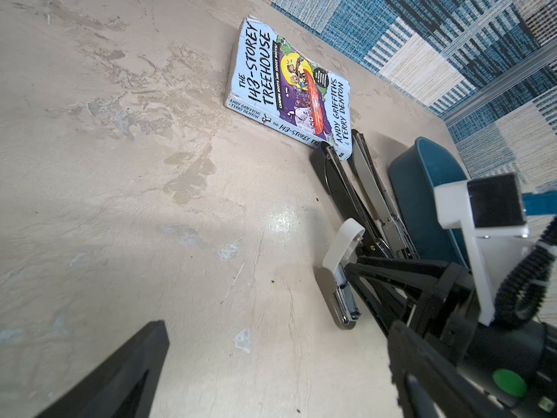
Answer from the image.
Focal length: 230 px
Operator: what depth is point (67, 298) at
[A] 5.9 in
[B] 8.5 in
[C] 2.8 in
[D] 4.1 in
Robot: A
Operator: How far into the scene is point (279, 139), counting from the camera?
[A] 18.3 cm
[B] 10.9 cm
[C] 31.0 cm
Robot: C
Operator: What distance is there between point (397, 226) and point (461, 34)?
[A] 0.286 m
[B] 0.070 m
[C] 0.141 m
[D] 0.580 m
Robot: D
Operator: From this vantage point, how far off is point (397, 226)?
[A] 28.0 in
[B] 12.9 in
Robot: B
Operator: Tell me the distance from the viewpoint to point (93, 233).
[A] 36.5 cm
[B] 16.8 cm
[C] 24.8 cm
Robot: B
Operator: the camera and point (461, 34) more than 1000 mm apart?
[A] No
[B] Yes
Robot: A
